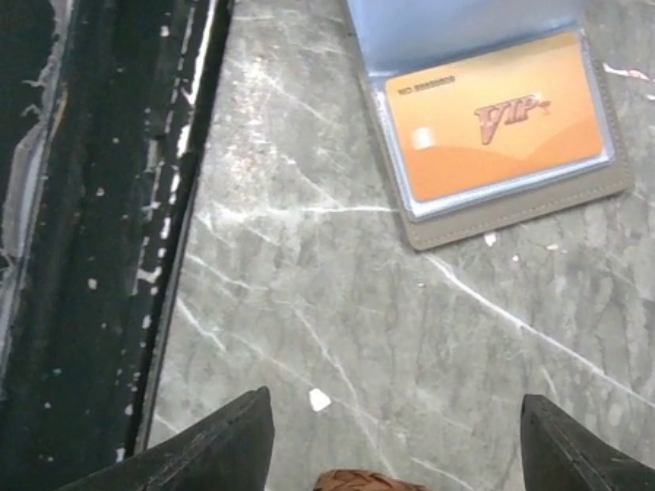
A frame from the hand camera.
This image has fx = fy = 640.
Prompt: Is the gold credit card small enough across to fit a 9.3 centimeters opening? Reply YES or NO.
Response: YES

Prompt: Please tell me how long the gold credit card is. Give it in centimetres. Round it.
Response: 9 centimeters

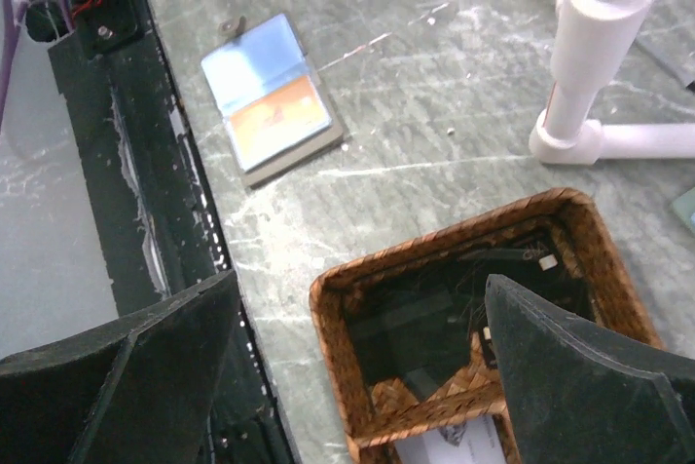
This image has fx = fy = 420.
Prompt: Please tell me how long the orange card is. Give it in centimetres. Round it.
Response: 9 centimeters

